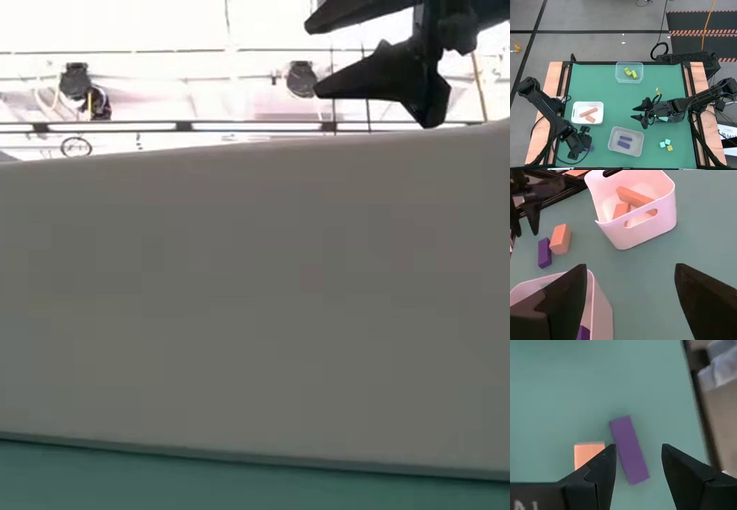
From the fingertips, the distance to the white tray at (649,224) comes to 229 millimeters.
